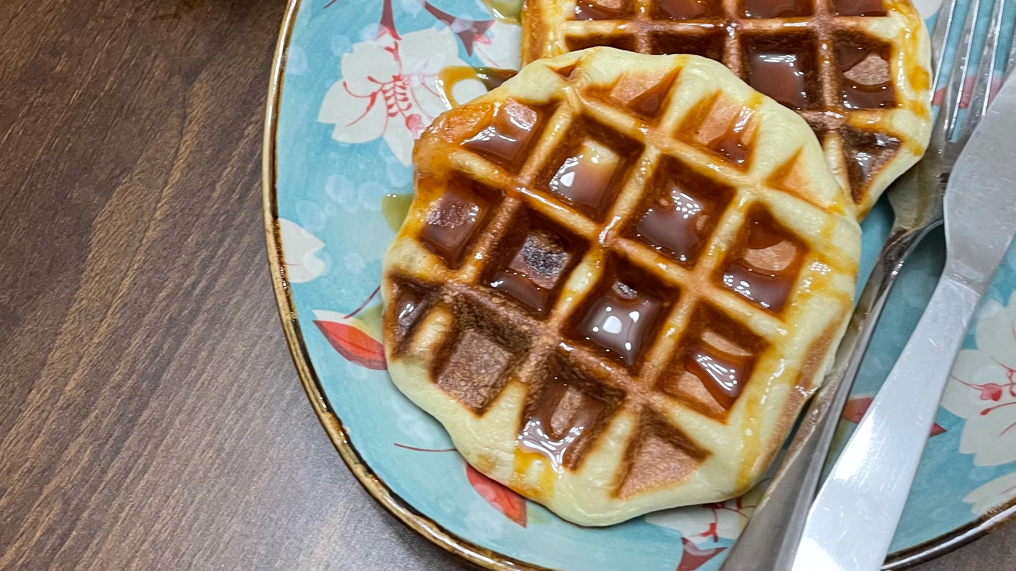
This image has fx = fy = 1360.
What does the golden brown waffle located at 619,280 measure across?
The physical width of the golden brown waffle located at 619,280 comes out to 0.108 m.
